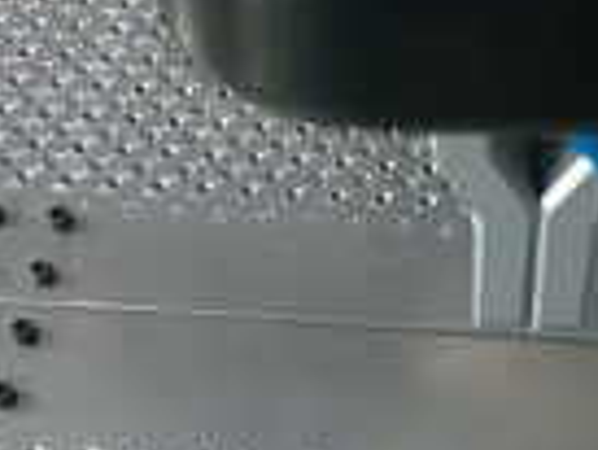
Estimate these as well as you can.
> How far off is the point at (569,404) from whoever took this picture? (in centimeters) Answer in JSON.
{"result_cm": 51.1}
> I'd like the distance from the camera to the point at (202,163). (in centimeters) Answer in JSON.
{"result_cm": 60.6}
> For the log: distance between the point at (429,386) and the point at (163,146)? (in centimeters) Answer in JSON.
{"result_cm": 17.7}
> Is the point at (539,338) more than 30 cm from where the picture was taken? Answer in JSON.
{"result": true}
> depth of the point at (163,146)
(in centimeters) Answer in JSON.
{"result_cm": 61.4}
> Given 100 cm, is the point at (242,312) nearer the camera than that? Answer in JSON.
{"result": true}
